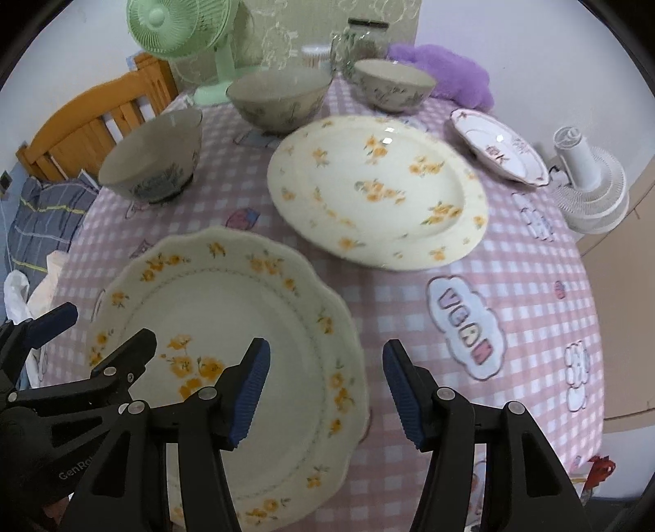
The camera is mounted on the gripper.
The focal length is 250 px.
> Quick sanity check: the spot at (177,255) more than 400 millimetres out from the camera?
no
> Need depth of the spot at (163,190) from the camera. Answer in mm. No need to be exact. Number only.
195
> Which of the spot at (440,434) and the spot at (377,207) is at the front, depth-wise?
spot at (440,434)
> Find the depth of the spot at (449,255). Answer in mm. No need to be exact. Number only.
168
> What's the camera depth reading for the spot at (402,484)? Answer in mm. No need to be exact. Number only.
130
> How far does the spot at (180,383) lie from the point of view of this shot? Answer in mm. No need to be exact. Number only.
152
